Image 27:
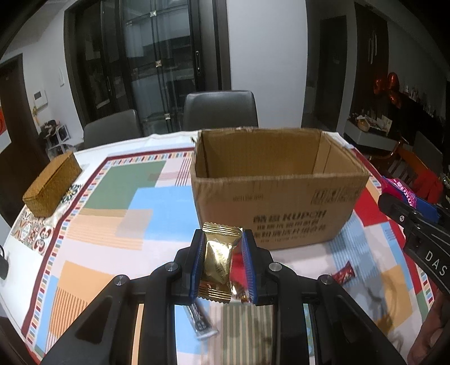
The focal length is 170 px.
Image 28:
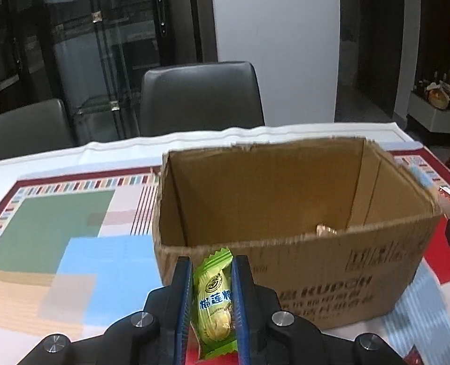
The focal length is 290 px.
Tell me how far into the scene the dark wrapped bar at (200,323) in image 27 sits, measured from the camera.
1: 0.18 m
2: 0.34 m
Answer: 1
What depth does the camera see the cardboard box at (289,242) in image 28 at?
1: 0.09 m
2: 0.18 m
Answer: 2
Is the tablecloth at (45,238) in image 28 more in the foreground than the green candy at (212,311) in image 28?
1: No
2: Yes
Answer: 1
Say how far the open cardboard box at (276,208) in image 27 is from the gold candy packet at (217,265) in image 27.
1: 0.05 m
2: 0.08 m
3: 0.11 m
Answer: 3
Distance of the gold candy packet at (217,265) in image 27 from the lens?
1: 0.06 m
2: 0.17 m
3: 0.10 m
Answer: 3
